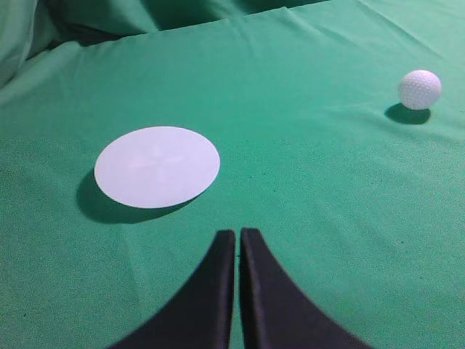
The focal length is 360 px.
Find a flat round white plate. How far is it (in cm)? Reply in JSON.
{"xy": [158, 166], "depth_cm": 34.8}
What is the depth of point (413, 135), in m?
0.347
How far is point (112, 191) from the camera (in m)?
0.322
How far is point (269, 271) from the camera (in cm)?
8.9
